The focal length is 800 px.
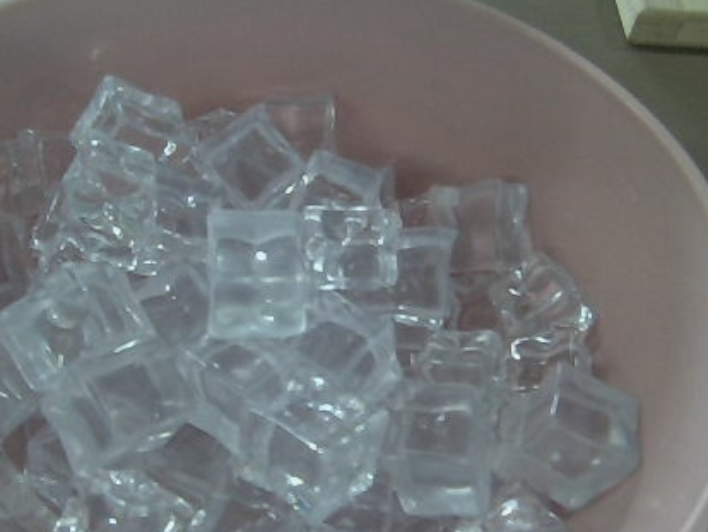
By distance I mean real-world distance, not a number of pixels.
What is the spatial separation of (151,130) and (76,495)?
9.8 cm

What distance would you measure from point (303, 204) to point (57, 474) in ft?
0.296

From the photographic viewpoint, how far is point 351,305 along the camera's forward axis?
0.193m

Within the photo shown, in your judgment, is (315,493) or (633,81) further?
(633,81)

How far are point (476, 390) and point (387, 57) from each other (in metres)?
0.099

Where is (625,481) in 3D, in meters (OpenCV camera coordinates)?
(0.058, 0.047, 0.175)

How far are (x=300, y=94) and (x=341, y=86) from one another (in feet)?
0.041

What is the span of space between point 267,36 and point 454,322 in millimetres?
98

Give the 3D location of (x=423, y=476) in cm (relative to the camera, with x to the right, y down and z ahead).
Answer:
(1.6, 4.8, 17.9)

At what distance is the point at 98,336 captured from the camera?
18.1 cm

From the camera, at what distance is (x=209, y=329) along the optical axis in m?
0.186

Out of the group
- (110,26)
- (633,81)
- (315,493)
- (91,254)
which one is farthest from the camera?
(633,81)

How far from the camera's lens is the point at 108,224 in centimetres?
19.8

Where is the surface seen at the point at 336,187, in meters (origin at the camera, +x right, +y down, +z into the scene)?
(-0.005, -0.021, 0.215)

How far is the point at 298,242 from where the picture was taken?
0.637ft

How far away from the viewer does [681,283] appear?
0.184 metres

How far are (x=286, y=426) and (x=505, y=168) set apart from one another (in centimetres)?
10.0

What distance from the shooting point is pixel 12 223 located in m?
0.199

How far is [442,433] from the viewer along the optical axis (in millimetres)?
183

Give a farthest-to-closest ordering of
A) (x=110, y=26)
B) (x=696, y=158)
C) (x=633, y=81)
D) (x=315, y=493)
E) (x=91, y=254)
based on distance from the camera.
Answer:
(x=633, y=81) → (x=696, y=158) → (x=110, y=26) → (x=91, y=254) → (x=315, y=493)

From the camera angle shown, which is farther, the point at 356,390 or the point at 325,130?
the point at 325,130

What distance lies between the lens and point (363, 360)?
0.190 metres

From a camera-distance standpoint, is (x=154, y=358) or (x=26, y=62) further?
(x=26, y=62)
